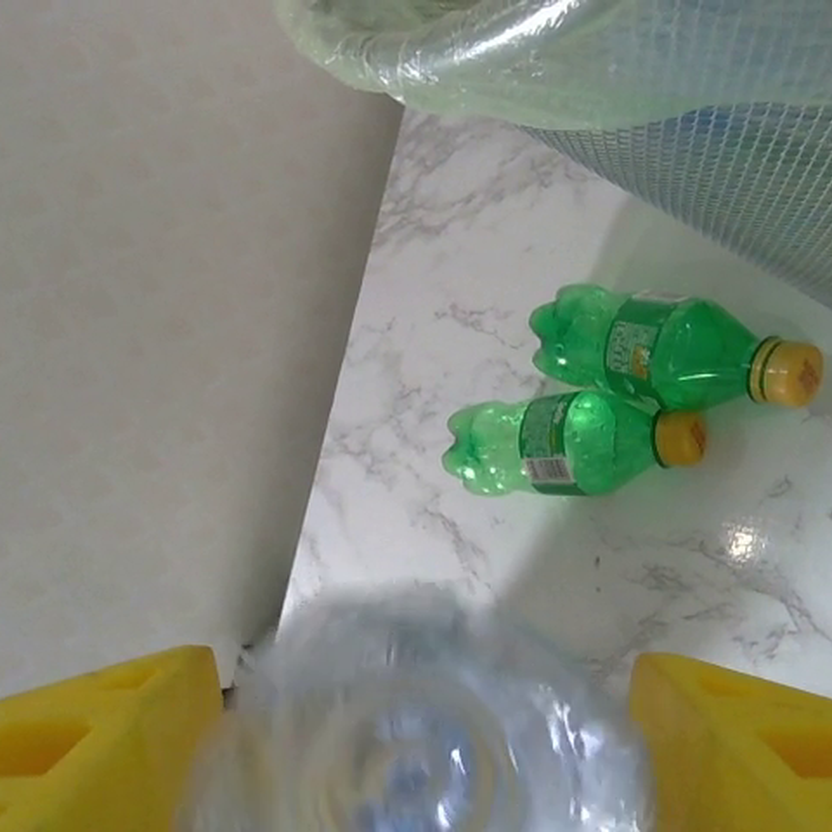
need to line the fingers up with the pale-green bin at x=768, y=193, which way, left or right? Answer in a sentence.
Compared with the jaws, the pale-green bin at x=768, y=193 is off to the right.
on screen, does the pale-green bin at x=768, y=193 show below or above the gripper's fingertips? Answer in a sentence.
The pale-green bin at x=768, y=193 appears above the gripper's fingertips in the picture.
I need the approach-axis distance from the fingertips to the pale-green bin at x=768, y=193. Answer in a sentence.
The remaining forward travel before the fingers are even with the pale-green bin at x=768, y=193 is 4.6 inches.
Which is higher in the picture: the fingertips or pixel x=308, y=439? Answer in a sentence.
Pixel x=308, y=439 is higher in the picture.
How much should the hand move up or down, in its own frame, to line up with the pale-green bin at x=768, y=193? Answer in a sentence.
For the arm to point straight at the pale-green bin at x=768, y=193, its up/down shift in the gripper's own frame is 2.1 inches up.
